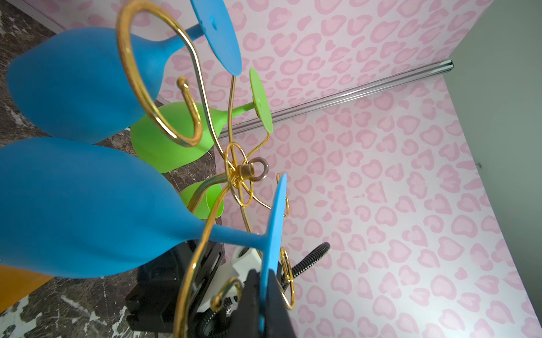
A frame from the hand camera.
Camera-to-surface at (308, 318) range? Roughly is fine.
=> Approximately 753 mm.
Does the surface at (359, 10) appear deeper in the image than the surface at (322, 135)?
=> No.
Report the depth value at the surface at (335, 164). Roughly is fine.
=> Around 815 mm.
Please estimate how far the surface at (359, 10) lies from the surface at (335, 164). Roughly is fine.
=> I'd say 473 mm.
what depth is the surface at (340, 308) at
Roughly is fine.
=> Around 739 mm.
